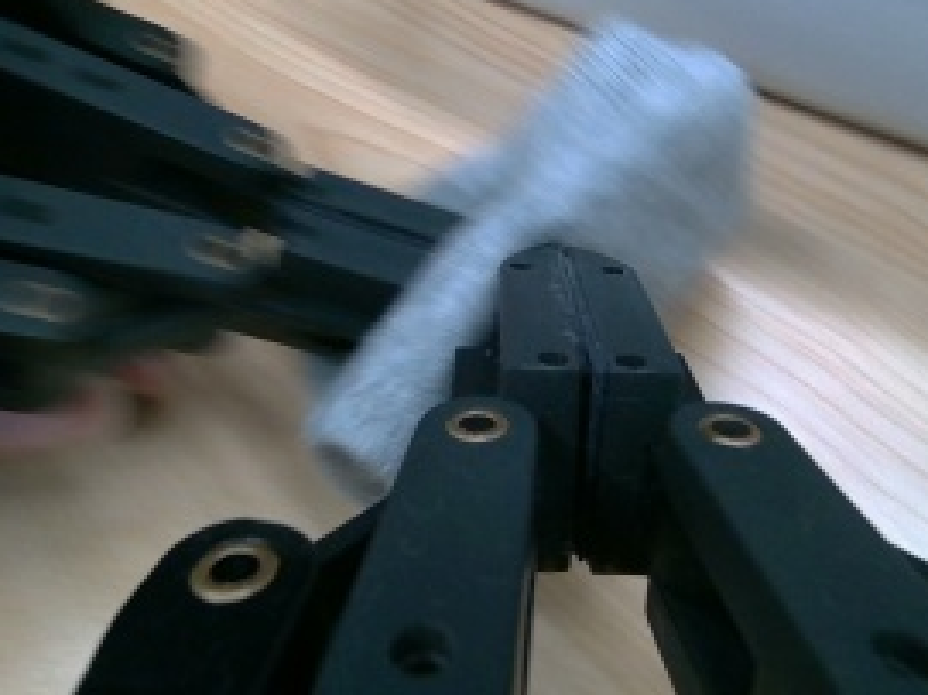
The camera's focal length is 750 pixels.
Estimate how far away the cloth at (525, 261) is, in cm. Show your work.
True size ≈ 7.3 cm
Edges: (320, 447), (739, 68)
Size in pixels = sqrt((739 - 320)^2 + (447 - 68)^2) = 565 px
Depth = focal length * true size / size in pixels = 750 * 7.3 / 565 = 9.7 cm
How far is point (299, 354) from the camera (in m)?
0.153
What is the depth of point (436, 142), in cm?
18.5
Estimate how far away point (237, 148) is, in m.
0.105
